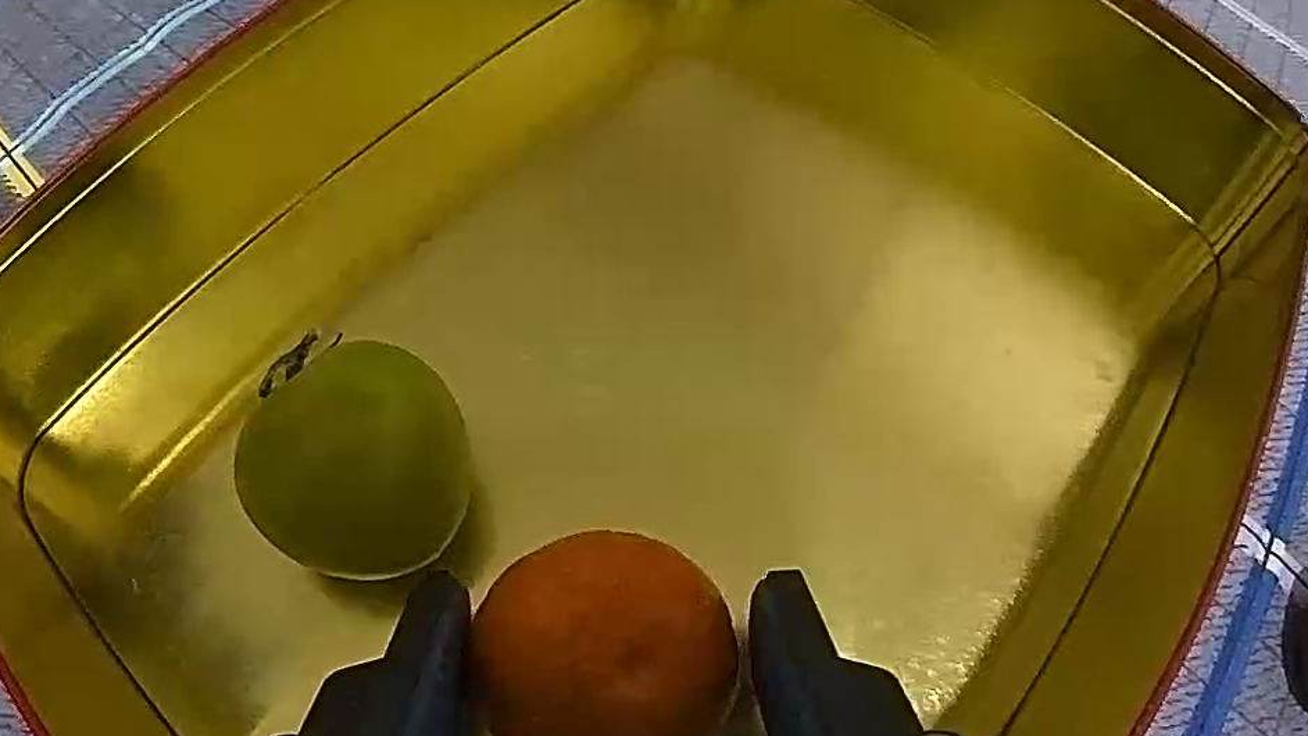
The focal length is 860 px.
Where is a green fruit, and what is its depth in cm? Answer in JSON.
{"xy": [353, 458], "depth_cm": 11.8}
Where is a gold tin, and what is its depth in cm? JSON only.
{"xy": [1239, 254], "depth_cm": 15.8}
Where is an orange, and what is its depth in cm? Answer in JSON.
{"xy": [607, 657], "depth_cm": 10.1}
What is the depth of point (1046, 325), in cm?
16.5
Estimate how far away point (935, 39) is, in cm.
20.1
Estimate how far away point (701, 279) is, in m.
0.169
